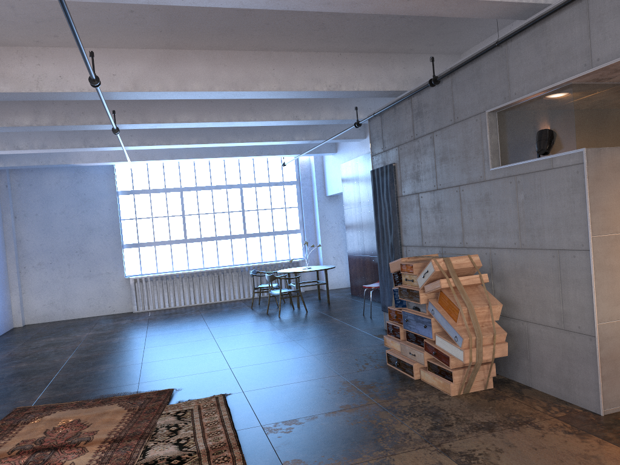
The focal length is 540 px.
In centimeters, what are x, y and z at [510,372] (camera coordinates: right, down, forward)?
(180, 130, 543)

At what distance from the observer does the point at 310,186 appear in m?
14.6

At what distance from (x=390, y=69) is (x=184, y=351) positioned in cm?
507

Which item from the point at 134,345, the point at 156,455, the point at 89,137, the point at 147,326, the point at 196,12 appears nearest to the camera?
the point at 156,455

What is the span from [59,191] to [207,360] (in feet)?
25.3

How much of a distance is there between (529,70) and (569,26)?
1.78 feet

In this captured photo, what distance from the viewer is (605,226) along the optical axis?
430cm

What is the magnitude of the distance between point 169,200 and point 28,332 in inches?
172

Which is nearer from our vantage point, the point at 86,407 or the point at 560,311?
the point at 560,311

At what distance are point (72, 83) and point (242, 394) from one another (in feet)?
13.1

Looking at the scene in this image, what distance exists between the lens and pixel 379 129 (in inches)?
314

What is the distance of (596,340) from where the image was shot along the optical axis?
4.29 m

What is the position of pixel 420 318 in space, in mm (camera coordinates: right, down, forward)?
(914, 771, 5588)

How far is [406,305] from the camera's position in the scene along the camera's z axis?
603 cm

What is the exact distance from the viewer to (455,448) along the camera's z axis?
3922mm

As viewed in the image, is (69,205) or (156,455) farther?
(69,205)

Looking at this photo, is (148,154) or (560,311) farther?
(148,154)

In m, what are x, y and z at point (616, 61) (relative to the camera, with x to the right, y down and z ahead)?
(2.04, -1.32, 3.86)

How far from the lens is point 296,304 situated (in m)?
12.0

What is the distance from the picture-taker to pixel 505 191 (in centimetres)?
523

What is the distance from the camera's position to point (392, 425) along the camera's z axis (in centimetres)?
446

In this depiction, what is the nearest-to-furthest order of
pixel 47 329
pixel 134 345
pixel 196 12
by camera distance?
1. pixel 196 12
2. pixel 134 345
3. pixel 47 329

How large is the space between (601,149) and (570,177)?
0.31m
